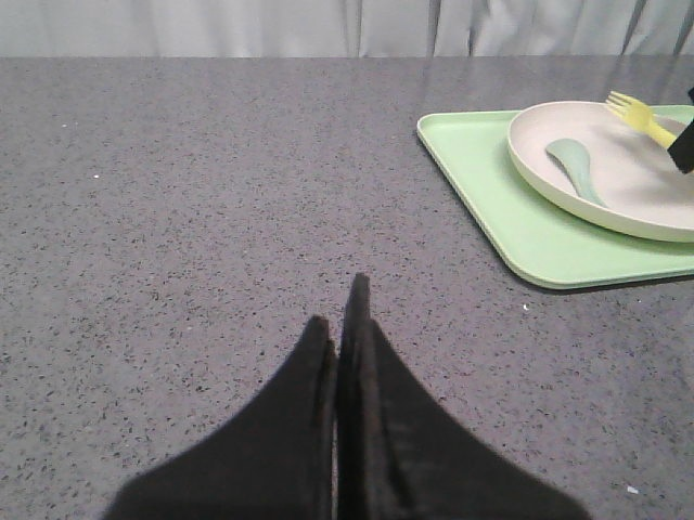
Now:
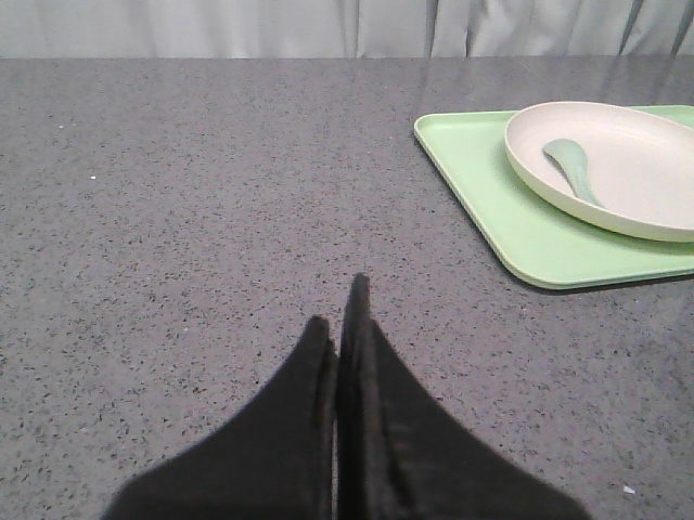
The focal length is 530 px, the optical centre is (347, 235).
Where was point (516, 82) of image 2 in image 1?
[519, 82]
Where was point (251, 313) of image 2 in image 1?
[254, 312]
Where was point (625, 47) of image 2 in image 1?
[627, 47]
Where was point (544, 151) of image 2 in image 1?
[547, 150]
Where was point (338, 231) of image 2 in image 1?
[341, 230]
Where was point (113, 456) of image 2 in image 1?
[116, 455]
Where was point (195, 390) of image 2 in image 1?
[198, 389]
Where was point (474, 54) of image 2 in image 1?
[477, 54]
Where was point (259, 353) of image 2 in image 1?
[262, 352]
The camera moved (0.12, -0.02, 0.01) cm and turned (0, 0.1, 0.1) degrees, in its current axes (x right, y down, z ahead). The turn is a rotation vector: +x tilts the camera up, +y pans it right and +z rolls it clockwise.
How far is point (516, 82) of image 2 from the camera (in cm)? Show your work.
In image 1: (519, 82)
Lens distortion: small
Without the rotation = (519, 82) rotated by (0, -0.1, -0.1) degrees = (518, 82)
Shift in x = 518 − 516 = 2 px, too small to triangulate
Depth by eye ≈ 70.0 cm
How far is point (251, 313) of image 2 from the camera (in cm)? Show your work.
In image 1: (254, 312)
Lens distortion: small
Without the rotation = (254, 312) rotated by (0, -0.1, -0.1) degrees = (253, 312)
Shift in x = 253 − 251 = 2 px, too small to triangulate
Depth by eye ≈ 34.2 cm
